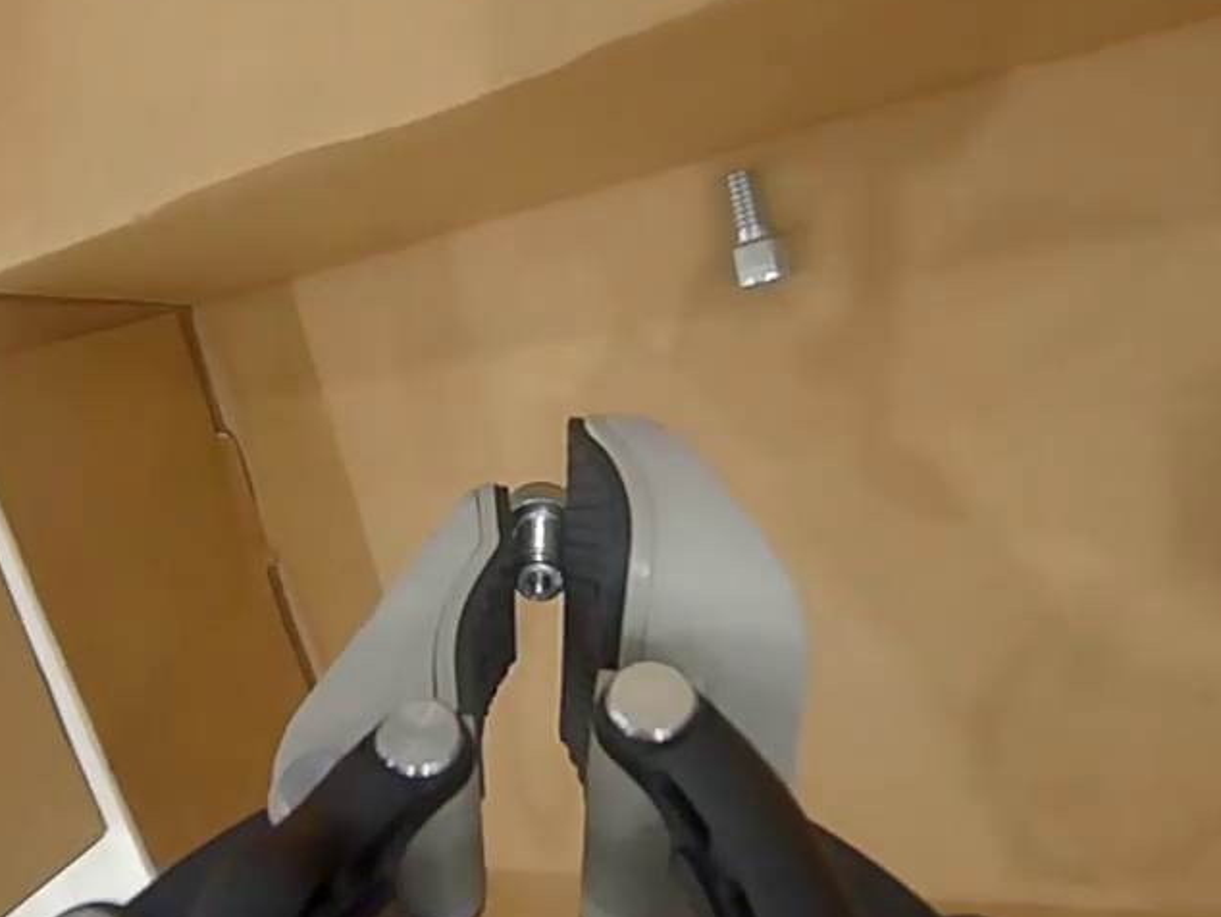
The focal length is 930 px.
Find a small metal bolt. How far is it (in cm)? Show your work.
Position in the image: (753, 241)
Edge pixels: (749, 170), (762, 285)
Apparent span = sqrt((762 - 749)^2 + (285 - 170)^2) = 116 px
Actual span: about 2.1 cm
Distance from the camera = focal length * actual span / apparent span = 930 * 2.1 / 116 = 16.8 cm
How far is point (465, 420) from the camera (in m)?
0.214
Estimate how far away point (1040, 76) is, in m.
0.152
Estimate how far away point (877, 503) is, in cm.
18.4
